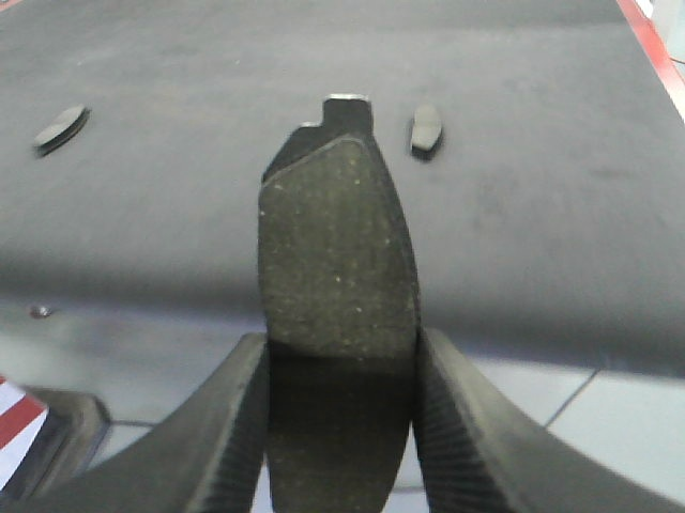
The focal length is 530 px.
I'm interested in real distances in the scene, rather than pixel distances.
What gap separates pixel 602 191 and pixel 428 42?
43.5cm

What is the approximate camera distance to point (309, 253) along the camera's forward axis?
0.363 feet

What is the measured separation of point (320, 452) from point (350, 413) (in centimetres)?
1.3

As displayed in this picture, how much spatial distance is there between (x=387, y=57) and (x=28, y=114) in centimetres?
53.0

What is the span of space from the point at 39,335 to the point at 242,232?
134.1 centimetres

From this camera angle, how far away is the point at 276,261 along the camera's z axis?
11.1cm

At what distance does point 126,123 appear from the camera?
0.71 m

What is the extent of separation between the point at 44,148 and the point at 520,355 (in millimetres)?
615

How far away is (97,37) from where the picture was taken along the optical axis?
3.200ft

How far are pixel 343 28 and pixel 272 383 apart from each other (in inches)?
35.35

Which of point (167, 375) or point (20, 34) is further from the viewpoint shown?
point (167, 375)

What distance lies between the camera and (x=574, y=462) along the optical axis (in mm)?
71

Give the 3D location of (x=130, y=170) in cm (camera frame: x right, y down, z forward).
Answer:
(-25.1, -8.2, 62.5)

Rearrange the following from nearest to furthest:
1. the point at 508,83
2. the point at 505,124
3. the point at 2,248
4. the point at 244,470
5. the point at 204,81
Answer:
the point at 244,470 → the point at 2,248 → the point at 505,124 → the point at 508,83 → the point at 204,81

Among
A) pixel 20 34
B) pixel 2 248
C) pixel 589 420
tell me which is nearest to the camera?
pixel 2 248

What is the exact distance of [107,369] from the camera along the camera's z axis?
1439mm

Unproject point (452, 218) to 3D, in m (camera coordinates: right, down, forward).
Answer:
(0.106, -0.020, 0.513)

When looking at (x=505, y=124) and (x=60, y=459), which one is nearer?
(x=505, y=124)

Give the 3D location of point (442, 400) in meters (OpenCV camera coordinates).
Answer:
(0.018, 0.030, 0.097)

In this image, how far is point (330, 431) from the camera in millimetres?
121

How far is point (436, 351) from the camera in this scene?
10.8 centimetres

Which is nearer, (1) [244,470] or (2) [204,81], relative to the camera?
(1) [244,470]

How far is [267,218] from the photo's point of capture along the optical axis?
109 mm
